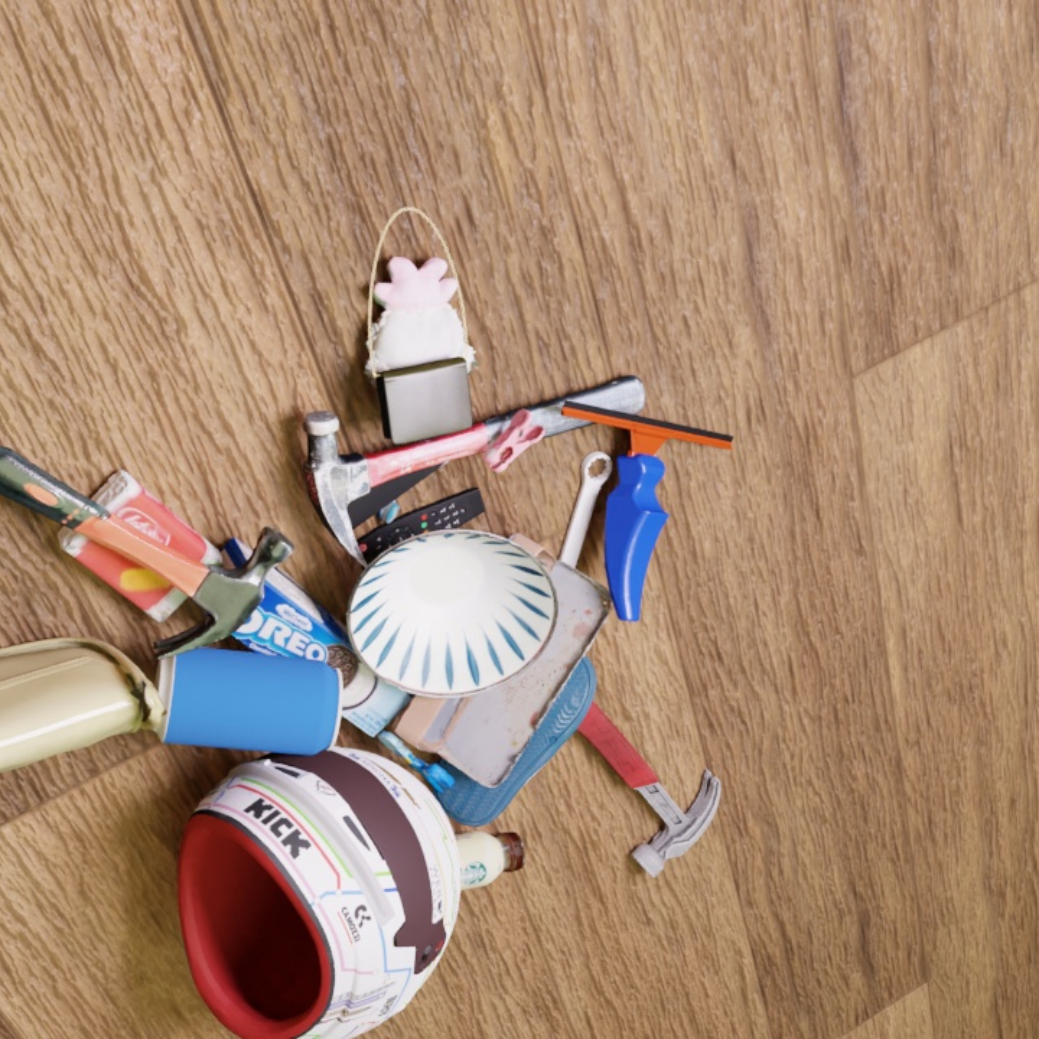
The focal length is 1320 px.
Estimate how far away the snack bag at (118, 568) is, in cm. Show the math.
Edge pixels: (112, 473), (219, 564)
Real size across the line of sight ~ 11.3 cm
Size in the image = sqrt((219 - 112)**2 + (564 - 473)**2) = 140 px
Distance = focal length * real size / size in the image = 1320 * 11.3 / 140 = 106.5 cm
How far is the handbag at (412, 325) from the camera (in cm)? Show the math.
Edge pixels: (393, 211), (440, 436)
Real size across the line of sight ~ 18.1 cm
Size in the image = sqrt((440 - 393)**2 + (436 - 211)**2) = 230 px
Distance = focal length * real size / size in the image = 1320 * 18.1 / 230 = 103.9 cm
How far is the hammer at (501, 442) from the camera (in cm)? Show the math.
Edge pixels: (307, 442), (645, 404)
Real size across the line of sight ~ 29.3 cm
Size in the image = sqrt((645 - 307)**2 + (442 - 404)**2) = 340 px
Distance = focal length * real size / size in the image = 1320 * 29.3 / 340 = 113.8 cm
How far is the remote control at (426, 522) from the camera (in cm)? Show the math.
Edge pixels: (361, 548), (482, 501)
Real size across the line of sight ~ 11.6 cm
Size in the image = sqrt((482 - 361)**2 + (548 - 501)**2) = 130 px
Distance = focal length * real size / size in the image = 1320 * 11.6 / 130 = 117.8 cm
